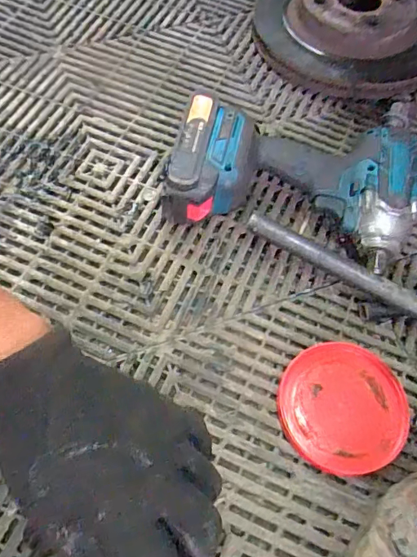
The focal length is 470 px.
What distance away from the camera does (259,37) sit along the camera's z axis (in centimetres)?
57.3

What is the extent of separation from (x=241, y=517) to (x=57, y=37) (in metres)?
0.563

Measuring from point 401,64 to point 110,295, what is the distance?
1.338ft

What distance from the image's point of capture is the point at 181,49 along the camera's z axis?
56.7cm

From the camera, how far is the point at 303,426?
14.90 inches

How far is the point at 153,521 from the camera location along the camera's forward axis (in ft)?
0.732

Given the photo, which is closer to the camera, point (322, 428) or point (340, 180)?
point (322, 428)

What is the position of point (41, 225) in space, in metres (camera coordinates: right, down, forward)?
(-0.162, -0.051, 0.450)

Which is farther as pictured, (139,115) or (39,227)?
(139,115)

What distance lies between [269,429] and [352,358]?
92 millimetres

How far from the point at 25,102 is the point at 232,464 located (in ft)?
1.431

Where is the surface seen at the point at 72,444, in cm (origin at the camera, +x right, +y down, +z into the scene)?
(-6.4, 7.8, 21.9)

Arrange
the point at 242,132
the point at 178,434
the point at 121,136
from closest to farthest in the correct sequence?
the point at 178,434, the point at 242,132, the point at 121,136

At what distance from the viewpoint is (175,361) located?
0.403 meters

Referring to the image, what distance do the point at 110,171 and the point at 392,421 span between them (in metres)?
0.352

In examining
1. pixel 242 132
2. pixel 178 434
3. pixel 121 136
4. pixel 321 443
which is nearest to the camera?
pixel 178 434

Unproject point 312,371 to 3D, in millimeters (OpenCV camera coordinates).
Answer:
(88, 78, 396)

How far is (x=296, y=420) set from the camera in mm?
381

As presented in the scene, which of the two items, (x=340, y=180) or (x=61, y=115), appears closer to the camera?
(x=340, y=180)

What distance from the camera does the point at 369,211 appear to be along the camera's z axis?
0.410 m

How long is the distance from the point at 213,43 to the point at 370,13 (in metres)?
0.185

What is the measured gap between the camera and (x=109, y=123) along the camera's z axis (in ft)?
1.669

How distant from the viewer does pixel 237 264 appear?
1.468 feet
